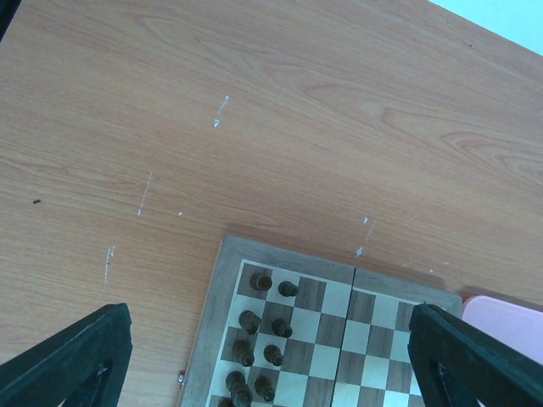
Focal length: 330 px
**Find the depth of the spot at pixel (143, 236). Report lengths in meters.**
roughly 0.329m

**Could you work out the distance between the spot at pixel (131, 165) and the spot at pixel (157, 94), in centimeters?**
roughly 8.3cm

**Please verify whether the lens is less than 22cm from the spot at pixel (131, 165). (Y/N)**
N

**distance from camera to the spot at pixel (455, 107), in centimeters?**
roughly 45.4cm

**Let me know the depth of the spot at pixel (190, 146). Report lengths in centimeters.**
roughly 35.4cm

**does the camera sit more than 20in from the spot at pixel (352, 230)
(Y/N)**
N

